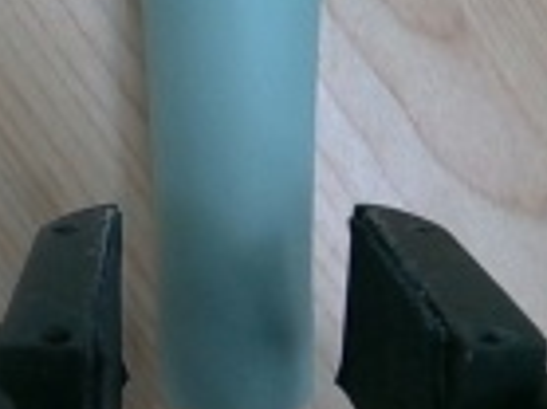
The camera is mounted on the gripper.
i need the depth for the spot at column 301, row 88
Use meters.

0.096 m

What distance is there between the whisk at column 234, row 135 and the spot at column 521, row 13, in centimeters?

6.7 cm

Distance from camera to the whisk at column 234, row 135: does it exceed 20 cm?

no

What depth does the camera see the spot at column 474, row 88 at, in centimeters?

14.0 cm

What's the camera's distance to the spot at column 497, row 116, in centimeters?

14.1 cm

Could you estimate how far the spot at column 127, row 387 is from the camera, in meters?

0.134 m

